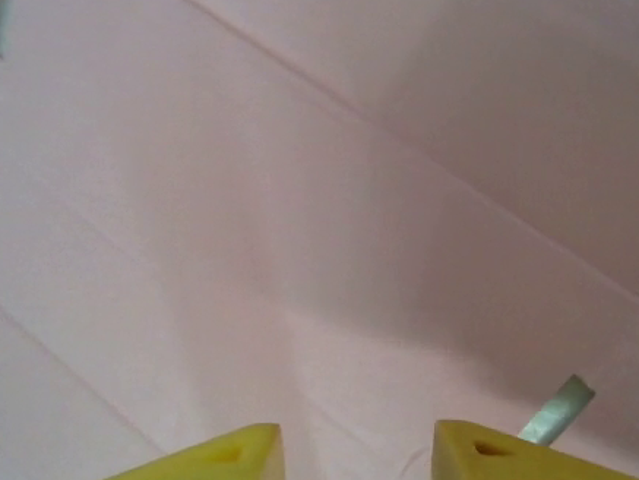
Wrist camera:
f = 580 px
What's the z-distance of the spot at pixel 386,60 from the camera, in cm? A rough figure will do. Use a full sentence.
The z-distance from the camera to the spot at pixel 386,60 is 10 cm.
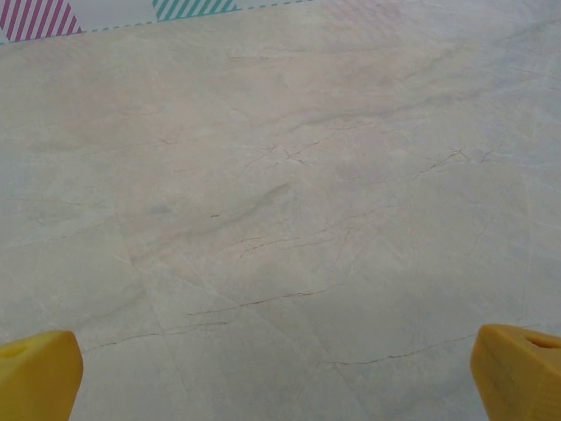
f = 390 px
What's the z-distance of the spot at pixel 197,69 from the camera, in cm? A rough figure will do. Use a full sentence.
The z-distance from the camera to the spot at pixel 197,69 is 32 cm.
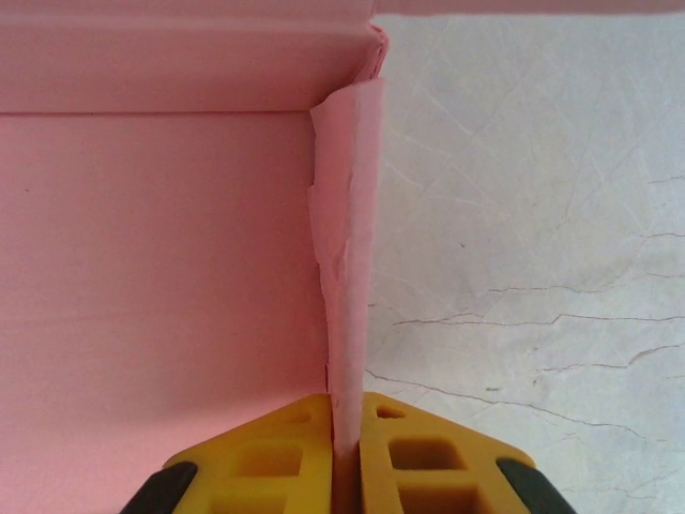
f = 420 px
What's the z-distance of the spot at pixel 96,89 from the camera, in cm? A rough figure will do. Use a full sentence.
The z-distance from the camera to the spot at pixel 96,89 is 8 cm.
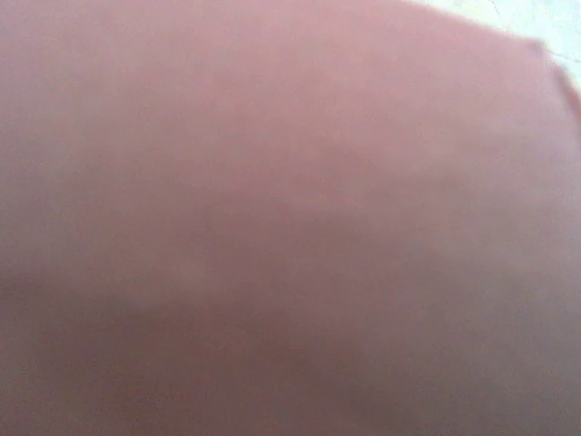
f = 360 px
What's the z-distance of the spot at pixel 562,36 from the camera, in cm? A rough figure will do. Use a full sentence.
The z-distance from the camera to the spot at pixel 562,36 is 18 cm.
